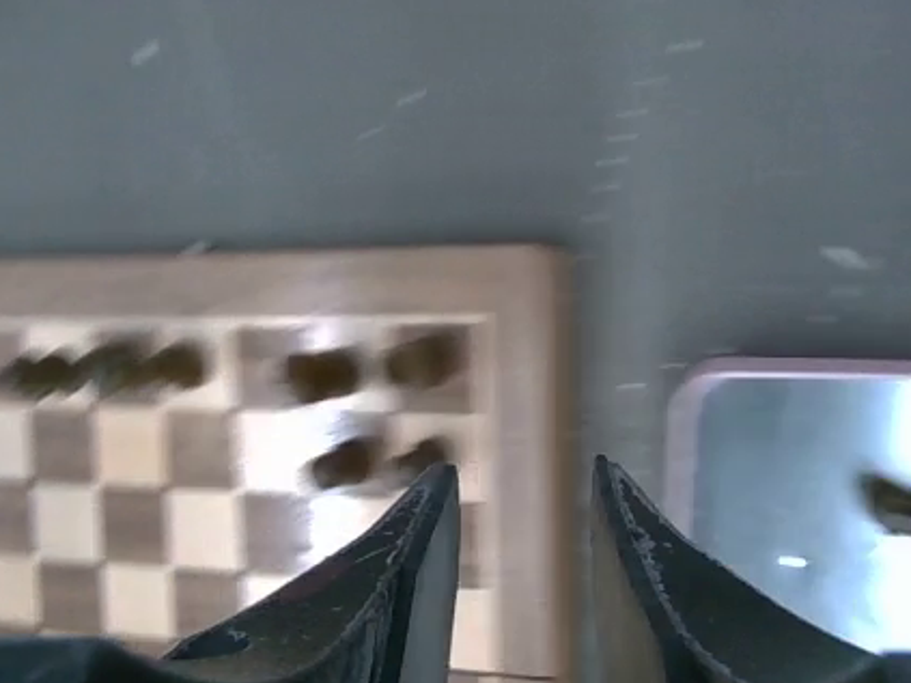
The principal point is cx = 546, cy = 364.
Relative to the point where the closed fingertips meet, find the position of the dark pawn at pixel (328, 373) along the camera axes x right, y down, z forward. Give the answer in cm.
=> (-6.5, -1.7, 11.7)
